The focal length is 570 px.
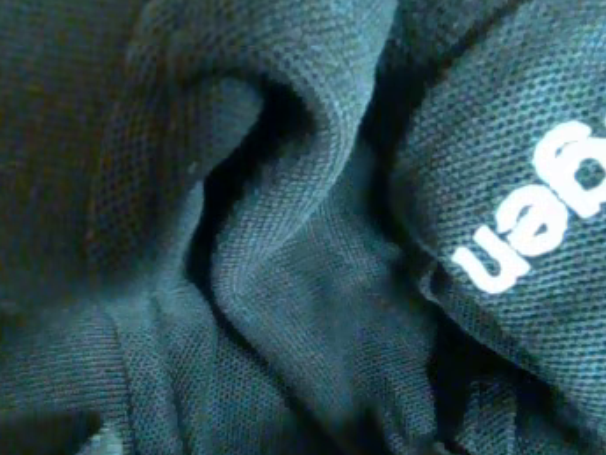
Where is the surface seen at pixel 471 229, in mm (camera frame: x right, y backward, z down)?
(20, -70, 0)

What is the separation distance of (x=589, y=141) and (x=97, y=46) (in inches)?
2.48

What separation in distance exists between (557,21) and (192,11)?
0.04 m

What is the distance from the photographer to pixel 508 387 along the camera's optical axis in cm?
9.9

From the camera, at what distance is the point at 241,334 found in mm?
97

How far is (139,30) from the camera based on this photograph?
75 millimetres

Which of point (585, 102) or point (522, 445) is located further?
point (522, 445)

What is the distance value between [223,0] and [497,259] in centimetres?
4.5

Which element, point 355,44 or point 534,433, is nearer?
point 355,44

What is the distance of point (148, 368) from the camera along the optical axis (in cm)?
9.0

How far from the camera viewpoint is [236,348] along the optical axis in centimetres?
9.9

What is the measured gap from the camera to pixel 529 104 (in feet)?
0.22

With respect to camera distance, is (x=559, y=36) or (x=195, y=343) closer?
(x=559, y=36)

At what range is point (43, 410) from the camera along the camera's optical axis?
88mm

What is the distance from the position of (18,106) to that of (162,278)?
0.03 meters

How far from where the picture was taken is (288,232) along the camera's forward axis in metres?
0.09

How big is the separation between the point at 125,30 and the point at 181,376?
0.177 ft

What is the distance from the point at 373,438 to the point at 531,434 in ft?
0.09

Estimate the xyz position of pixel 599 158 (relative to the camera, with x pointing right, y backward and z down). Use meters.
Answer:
(0.034, -0.067, -0.008)

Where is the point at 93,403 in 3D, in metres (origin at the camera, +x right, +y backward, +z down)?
(-0.034, -0.089, 0.028)

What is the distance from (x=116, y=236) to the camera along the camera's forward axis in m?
0.08
